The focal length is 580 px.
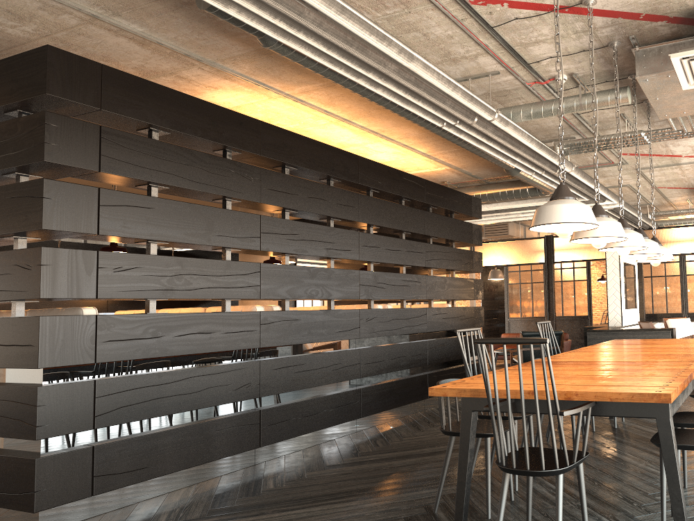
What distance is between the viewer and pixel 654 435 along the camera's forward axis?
2.70 meters

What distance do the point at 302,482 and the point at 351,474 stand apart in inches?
13.1

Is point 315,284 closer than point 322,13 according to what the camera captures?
No

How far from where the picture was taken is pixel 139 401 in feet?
13.9

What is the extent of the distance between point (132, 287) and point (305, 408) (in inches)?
70.6

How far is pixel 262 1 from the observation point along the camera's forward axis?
312cm

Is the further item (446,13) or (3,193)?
(3,193)

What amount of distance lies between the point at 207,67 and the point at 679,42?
11.8ft

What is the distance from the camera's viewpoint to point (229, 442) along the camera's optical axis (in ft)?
15.5

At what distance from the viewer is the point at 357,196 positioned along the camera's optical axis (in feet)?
19.8

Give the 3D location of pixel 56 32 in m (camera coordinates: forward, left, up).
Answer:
(4.69, 1.85, 1.52)

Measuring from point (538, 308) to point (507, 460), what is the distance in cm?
1133

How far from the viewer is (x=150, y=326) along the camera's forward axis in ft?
14.2

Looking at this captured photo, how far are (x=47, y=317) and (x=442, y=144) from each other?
4.26 meters

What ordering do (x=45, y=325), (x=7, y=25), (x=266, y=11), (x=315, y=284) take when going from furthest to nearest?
(x=315, y=284)
(x=7, y=25)
(x=45, y=325)
(x=266, y=11)

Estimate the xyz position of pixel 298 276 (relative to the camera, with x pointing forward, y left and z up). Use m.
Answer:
(5.36, 0.38, -0.14)

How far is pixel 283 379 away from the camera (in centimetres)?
515

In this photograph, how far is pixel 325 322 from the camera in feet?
18.3

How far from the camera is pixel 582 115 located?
18.0ft

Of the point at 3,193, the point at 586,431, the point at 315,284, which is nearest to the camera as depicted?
the point at 586,431

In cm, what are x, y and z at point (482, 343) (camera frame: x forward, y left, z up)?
(245, -57, -36)

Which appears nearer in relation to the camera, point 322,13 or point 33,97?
point 322,13

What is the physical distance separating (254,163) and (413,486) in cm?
302
